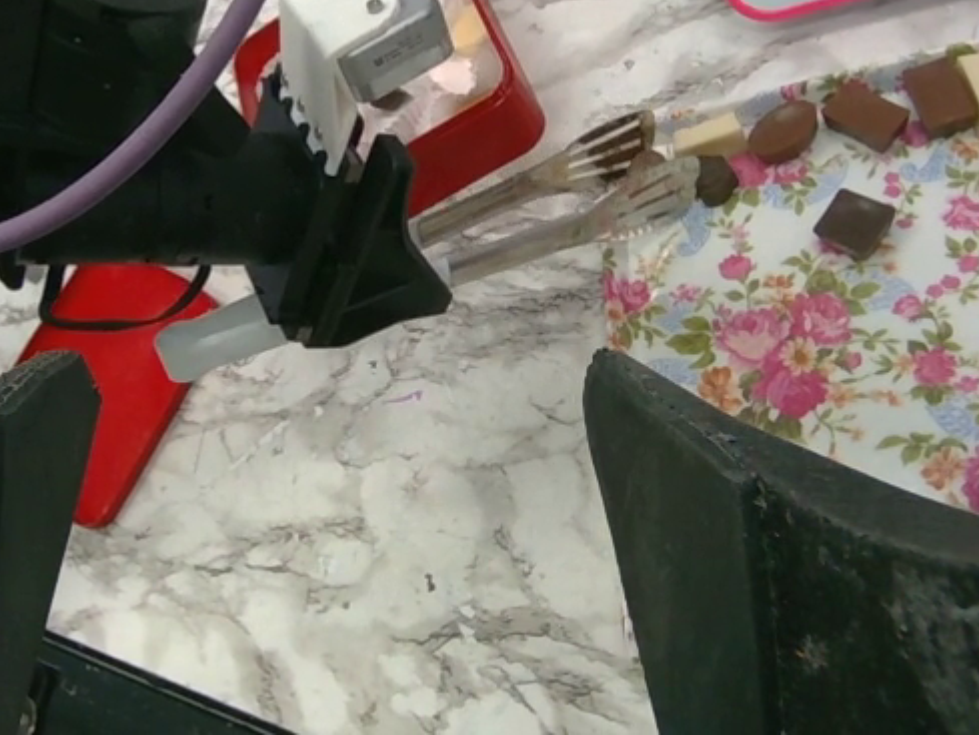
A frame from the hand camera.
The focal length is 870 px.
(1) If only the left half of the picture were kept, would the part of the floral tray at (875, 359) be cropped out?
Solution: Yes.
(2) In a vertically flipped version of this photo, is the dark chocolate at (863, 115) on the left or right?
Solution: Right.
